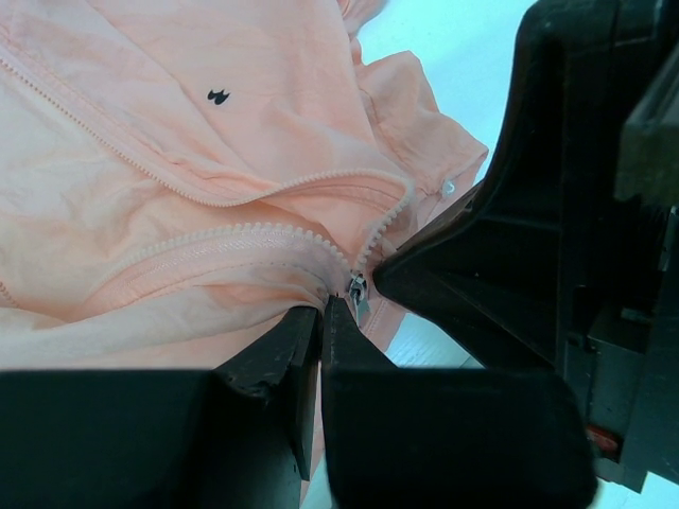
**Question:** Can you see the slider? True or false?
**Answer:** True.

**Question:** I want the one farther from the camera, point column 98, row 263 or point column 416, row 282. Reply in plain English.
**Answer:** My answer is point column 98, row 263.

